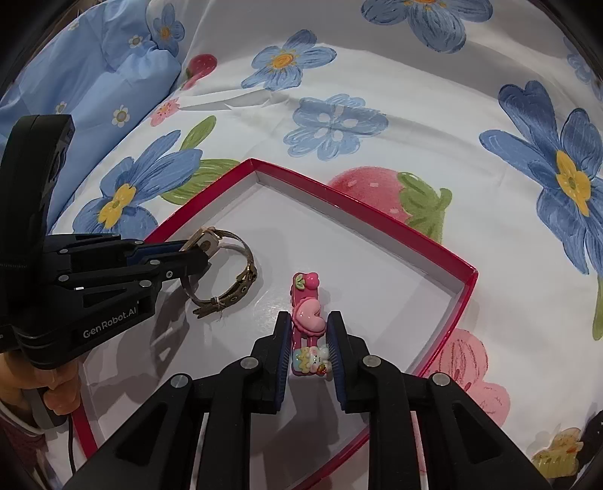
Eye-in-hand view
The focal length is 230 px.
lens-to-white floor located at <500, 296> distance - 10.6 centimetres
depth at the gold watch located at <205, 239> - 16.4 centimetres
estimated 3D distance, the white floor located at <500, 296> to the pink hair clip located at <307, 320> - 12.1 centimetres
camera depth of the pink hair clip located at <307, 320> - 11.6 centimetres
